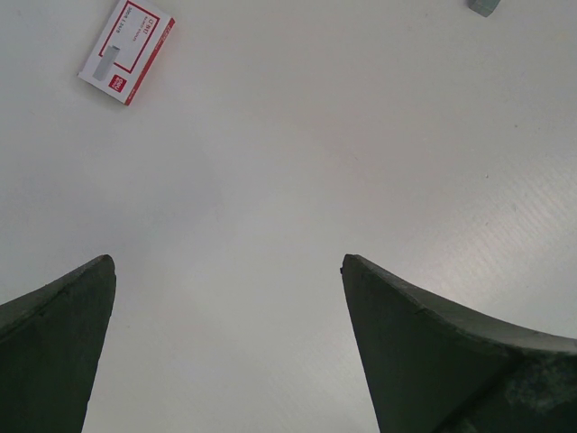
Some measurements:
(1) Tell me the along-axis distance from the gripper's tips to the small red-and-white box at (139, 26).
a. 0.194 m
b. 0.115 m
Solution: a
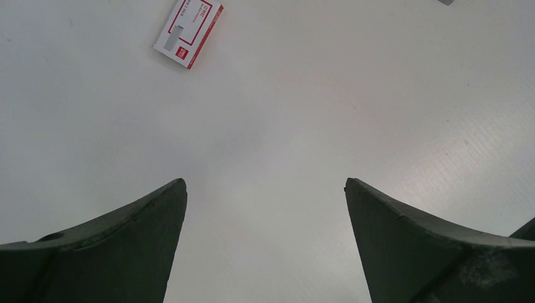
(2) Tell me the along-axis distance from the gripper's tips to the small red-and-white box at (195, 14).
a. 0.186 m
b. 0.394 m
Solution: a
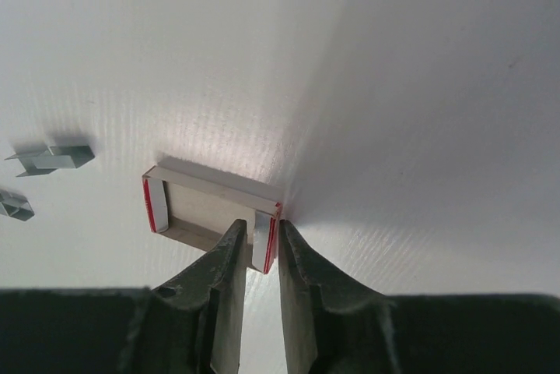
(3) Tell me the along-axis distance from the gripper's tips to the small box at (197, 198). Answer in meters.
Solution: 0.019 m
